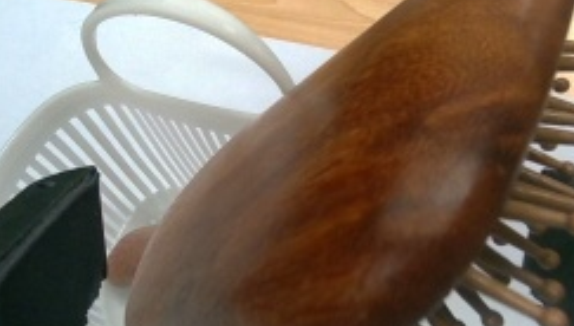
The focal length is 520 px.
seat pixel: not in frame
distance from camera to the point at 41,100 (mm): 362
